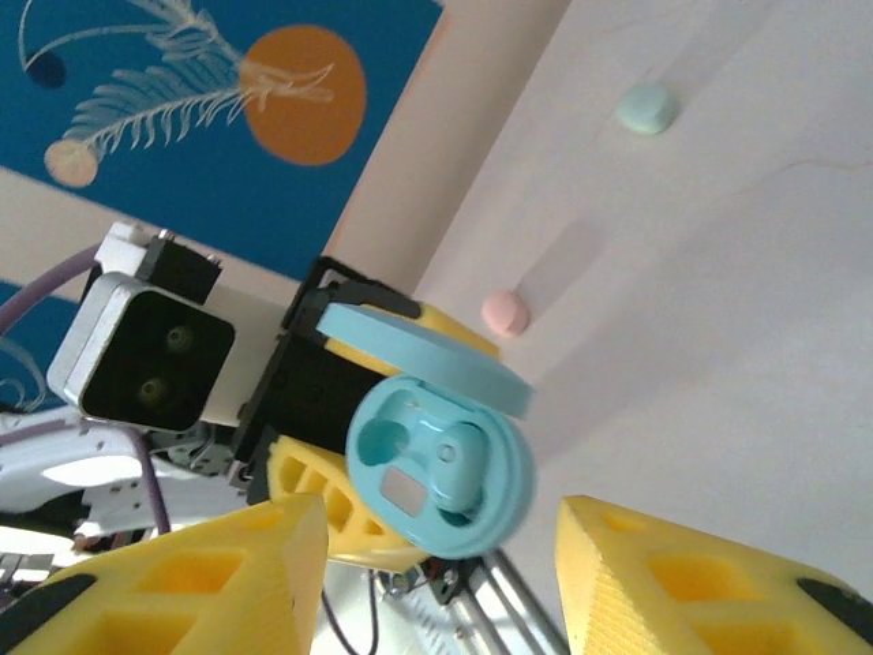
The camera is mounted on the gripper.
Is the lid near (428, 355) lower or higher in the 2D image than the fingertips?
higher

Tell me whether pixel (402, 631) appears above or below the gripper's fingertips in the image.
below

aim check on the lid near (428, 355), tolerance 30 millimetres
yep

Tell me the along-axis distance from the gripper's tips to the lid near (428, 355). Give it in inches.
1.1 inches

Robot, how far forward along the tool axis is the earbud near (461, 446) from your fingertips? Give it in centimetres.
3.4 centimetres

